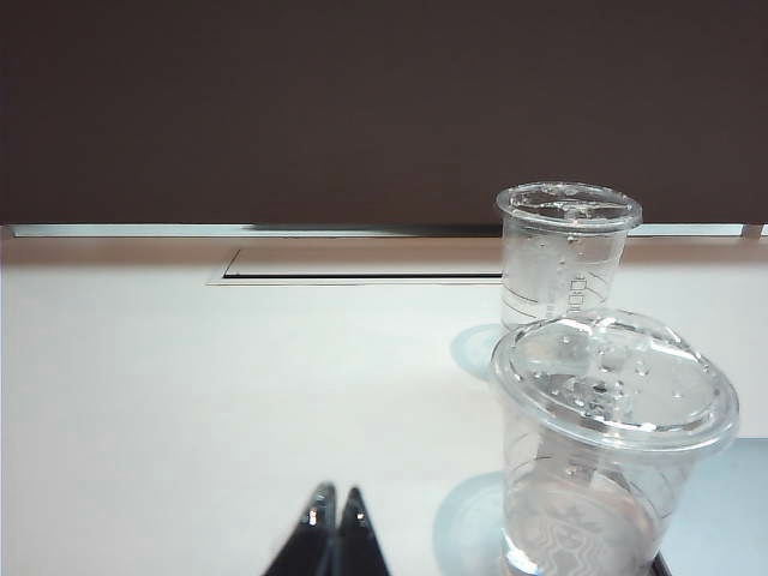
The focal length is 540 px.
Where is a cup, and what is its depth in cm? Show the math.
Pixel: (567, 228)
Edges: (504, 256), (621, 251)
Size in pixels = √((621 - 504)² + (256 - 251)²) = 117 px
Physical size ≈ 7.5 cm
Distance from the camera = focal length · physical size / size in pixels = 540 · 7.5 / 117 = 34.6 cm
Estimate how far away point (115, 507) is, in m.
0.319
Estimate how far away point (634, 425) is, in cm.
19.3
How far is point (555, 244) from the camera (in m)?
0.349
